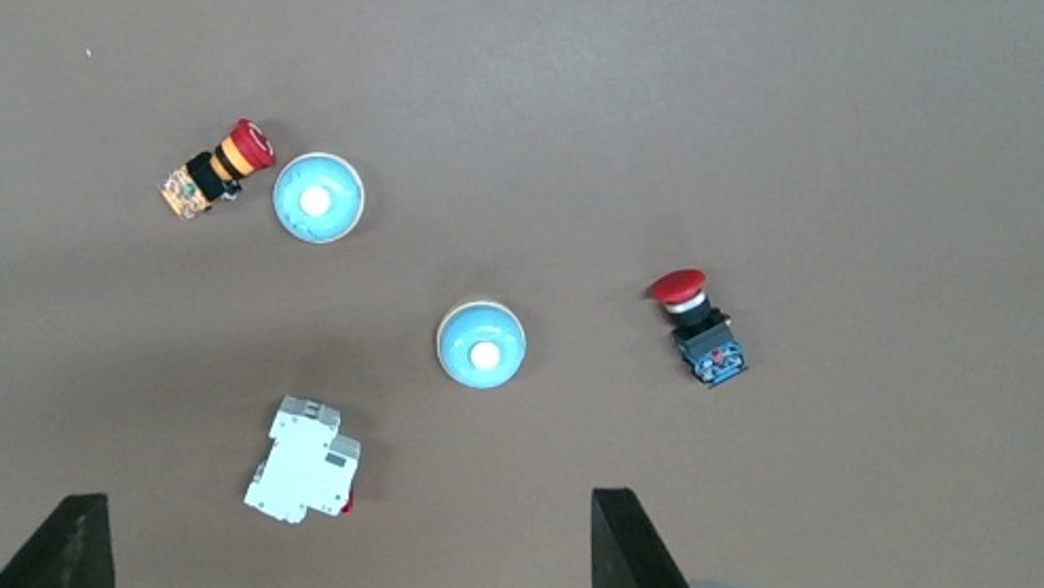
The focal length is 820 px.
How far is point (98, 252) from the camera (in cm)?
59.4
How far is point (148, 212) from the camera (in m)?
0.59
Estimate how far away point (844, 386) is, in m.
0.60
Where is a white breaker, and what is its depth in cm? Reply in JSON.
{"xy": [307, 470], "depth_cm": 57.2}
